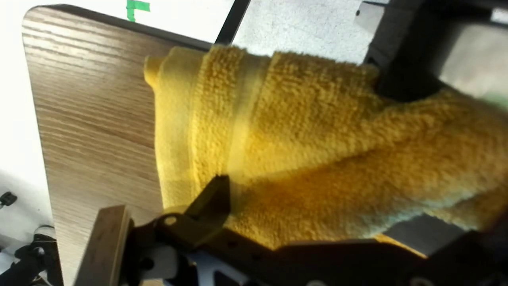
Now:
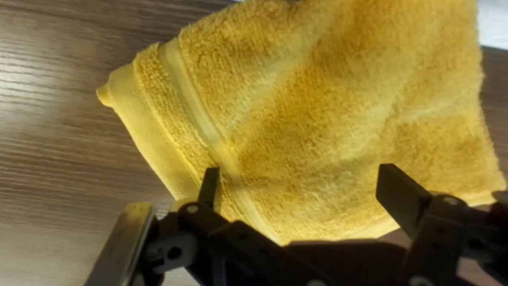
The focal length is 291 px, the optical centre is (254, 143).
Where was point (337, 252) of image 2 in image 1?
on the gripper
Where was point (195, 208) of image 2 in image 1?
on the gripper
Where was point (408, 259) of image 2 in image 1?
on the gripper
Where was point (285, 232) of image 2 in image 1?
out of view
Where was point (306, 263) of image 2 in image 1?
on the gripper
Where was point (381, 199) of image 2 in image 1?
out of view
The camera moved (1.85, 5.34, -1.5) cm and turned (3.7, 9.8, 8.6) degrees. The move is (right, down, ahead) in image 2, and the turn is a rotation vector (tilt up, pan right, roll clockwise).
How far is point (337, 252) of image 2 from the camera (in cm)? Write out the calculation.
Match in image 1: it moves with the camera, so can't triangulate
Depth: about 8.8 cm
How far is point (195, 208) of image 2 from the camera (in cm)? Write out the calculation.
Match in image 1: it moves with the camera, so can't triangulate
Depth: about 11.2 cm
